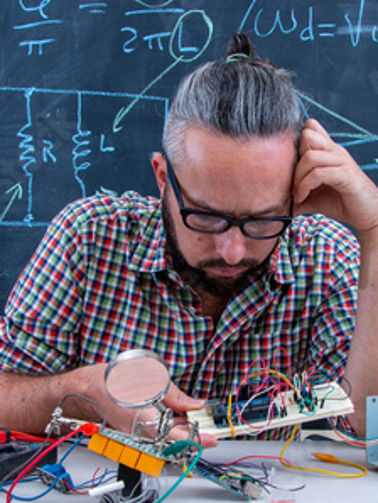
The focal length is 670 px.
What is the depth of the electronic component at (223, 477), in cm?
110.7
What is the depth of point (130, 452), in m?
1.023
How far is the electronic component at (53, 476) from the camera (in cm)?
115.7
